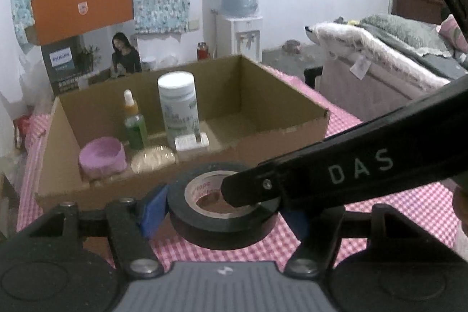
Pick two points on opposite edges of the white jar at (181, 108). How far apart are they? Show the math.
Actual size ≈ 5.0 cm
Edges: (162, 111), (197, 107)
Apparent size = sqrt((197 - 162)^2 + (111 - 107)^2) = 35 px
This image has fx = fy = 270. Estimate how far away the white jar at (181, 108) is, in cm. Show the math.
Distance = focal length * actual size / apparent size = 270 * 5.0 / 35 = 38.6 cm
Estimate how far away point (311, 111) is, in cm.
31.2
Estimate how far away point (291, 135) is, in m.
0.270
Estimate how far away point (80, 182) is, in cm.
33.4
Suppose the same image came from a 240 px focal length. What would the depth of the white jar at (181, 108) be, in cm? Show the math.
Distance = focal length * actual size / apparent size = 240 * 5.0 / 35 = 34.3 cm
